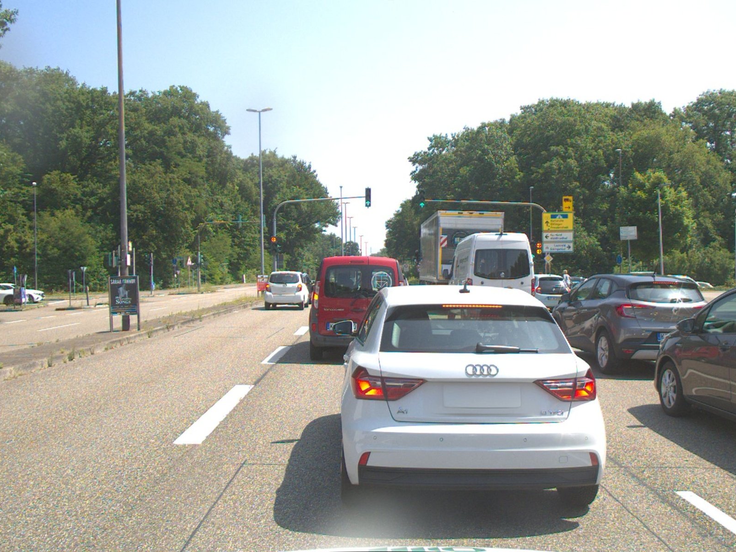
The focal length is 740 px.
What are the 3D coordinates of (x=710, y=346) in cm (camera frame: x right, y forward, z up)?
(345, 739, -67)

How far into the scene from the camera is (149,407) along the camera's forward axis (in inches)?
333

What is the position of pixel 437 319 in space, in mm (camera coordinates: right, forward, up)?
(451, 4819, -270)

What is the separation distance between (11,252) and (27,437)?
78.3 metres

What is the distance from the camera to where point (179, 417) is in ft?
25.9

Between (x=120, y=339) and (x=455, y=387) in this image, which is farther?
(x=120, y=339)

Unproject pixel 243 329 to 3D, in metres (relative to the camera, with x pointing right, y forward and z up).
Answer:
(-3.36, 20.09, -1.37)

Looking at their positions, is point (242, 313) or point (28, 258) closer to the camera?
point (242, 313)

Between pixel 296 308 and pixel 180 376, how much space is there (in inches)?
788

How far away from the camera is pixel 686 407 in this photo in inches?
317

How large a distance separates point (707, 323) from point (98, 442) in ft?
20.0

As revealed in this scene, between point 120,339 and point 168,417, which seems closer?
point 168,417

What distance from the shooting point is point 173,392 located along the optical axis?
9578mm

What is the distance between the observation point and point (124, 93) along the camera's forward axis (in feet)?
58.7

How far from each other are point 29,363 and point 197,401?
3822 mm

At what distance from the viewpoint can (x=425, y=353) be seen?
455 cm

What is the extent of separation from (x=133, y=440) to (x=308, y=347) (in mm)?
8392

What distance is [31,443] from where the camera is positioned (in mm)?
6682

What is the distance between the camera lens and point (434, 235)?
30.0m

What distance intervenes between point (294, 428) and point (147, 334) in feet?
34.0

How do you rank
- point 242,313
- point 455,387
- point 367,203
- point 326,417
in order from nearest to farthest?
point 455,387
point 326,417
point 242,313
point 367,203

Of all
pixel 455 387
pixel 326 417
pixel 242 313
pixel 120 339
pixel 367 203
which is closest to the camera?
pixel 455 387

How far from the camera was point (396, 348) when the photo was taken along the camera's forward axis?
4669mm
